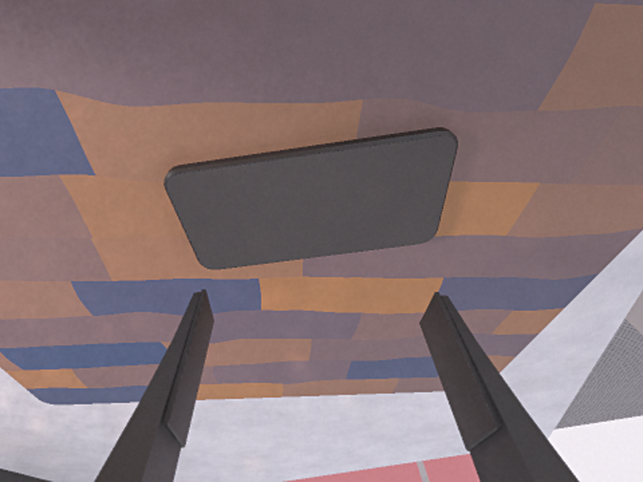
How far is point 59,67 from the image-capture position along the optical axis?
0.118 m

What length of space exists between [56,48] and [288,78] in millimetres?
99

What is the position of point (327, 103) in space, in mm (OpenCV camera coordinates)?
(1, -67, 147)

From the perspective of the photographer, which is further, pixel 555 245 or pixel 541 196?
pixel 555 245

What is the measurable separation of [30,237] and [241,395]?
0.266m

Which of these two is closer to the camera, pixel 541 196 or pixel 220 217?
pixel 220 217

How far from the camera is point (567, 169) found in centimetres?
19.4

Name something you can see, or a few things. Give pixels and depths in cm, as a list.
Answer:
- phone (315, 198): 17.1 cm

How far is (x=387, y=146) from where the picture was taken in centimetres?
15.8

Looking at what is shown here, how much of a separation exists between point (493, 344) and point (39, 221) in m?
0.394

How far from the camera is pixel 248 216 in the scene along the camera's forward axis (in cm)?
17.2

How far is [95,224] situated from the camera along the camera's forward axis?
17.0cm

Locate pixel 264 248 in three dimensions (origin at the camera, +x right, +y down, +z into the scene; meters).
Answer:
(-0.039, 0.005, 0.190)

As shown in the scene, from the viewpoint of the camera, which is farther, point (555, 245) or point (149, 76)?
point (555, 245)

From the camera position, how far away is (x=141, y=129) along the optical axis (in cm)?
14.0

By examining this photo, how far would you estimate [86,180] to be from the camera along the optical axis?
15.1 centimetres

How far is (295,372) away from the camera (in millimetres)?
318

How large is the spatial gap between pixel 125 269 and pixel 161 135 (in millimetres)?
107
